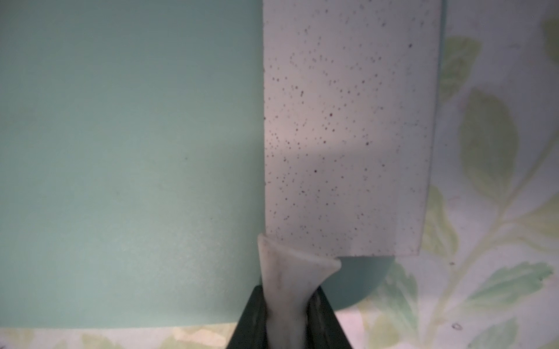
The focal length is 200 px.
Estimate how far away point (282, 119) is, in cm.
8.4
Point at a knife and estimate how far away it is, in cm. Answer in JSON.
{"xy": [348, 121], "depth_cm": 8.6}
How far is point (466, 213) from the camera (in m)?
0.096
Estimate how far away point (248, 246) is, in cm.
9.7
